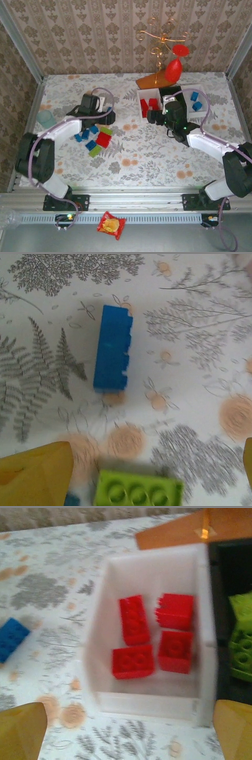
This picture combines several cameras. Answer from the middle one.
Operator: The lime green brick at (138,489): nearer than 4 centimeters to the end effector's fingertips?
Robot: No.
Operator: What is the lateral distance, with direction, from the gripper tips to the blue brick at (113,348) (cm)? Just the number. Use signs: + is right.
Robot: -3.1
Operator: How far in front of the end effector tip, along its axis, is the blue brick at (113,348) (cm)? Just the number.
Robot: 8.3
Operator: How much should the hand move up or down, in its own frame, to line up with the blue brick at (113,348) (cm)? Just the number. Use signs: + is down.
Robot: -1.5
